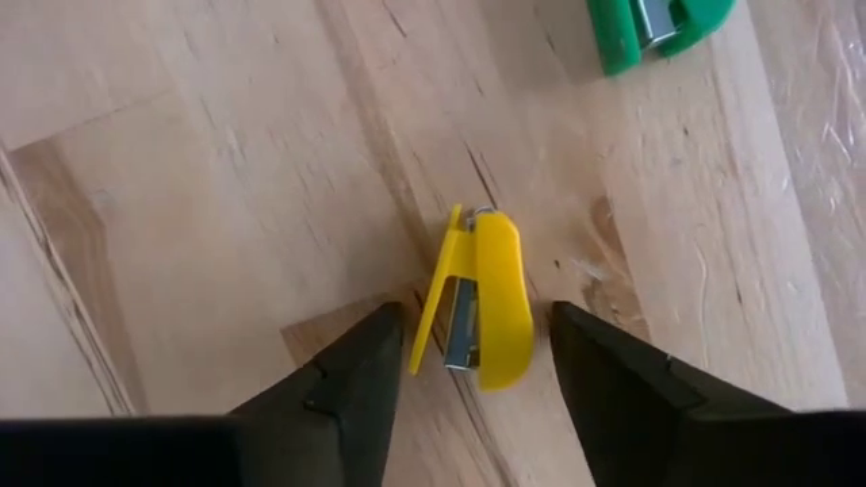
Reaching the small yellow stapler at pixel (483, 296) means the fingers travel 0.2 cm left, 1.3 cm up and 1.3 cm back.
